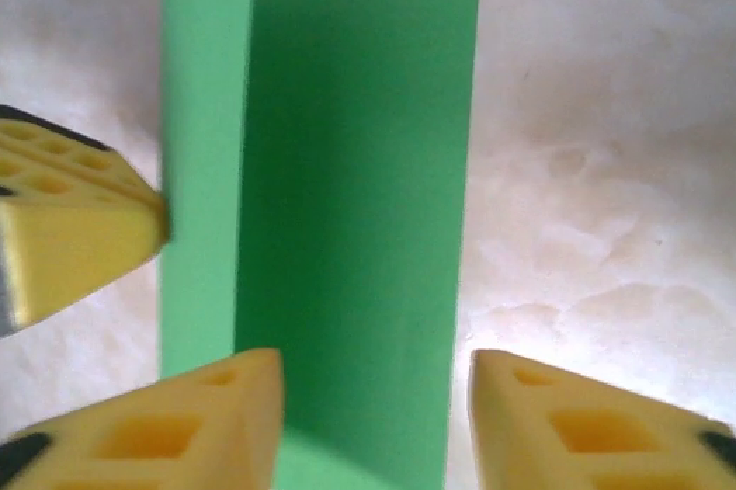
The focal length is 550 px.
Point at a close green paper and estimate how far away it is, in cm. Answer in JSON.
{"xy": [334, 190], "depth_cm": 17.7}
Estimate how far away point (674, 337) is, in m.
0.122
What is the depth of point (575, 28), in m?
0.129
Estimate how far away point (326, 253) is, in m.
0.181
